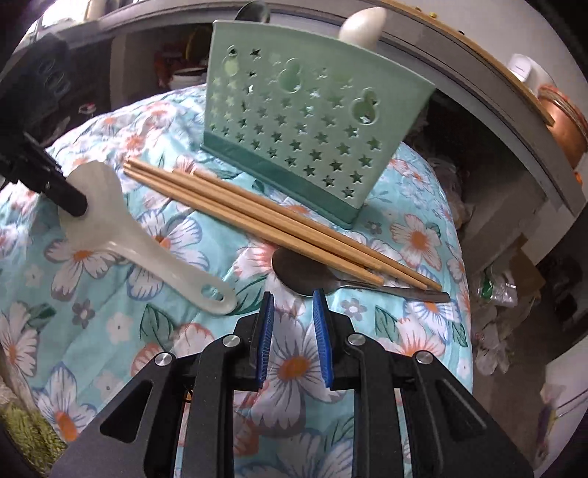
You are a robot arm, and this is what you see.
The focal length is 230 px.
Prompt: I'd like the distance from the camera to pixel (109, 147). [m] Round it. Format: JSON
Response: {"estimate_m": 0.17}

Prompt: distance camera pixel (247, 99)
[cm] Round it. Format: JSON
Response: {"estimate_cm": 16}

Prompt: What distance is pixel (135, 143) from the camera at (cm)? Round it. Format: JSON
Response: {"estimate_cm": 19}

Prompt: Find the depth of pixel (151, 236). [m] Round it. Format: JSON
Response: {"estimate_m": 0.12}

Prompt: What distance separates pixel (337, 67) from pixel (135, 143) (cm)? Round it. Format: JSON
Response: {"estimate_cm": 22}

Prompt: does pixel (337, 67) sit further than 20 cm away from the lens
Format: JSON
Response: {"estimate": false}

